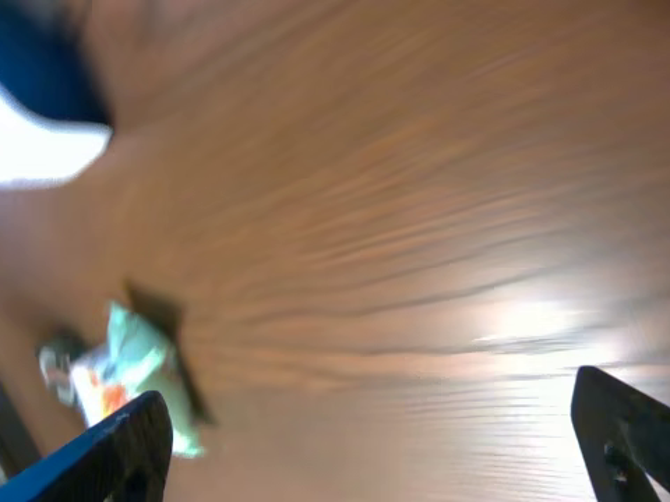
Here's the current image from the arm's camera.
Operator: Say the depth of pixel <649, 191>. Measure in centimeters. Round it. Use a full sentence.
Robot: The distance from the camera to pixel <649, 191> is 17 cm.
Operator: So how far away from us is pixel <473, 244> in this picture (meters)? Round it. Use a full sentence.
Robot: Pixel <473, 244> sits 0.21 m from the camera.
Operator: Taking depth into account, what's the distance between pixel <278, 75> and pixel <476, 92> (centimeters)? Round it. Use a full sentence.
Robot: From pixel <278, 75> to pixel <476, 92> it is 11 cm.
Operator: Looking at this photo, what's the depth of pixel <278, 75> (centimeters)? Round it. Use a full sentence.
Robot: Pixel <278, 75> lies at roughly 24 cm from the camera.
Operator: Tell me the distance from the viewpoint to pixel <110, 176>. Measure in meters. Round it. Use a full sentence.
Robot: The camera is separated from pixel <110, 176> by 0.35 m.
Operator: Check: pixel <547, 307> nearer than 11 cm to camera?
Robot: no
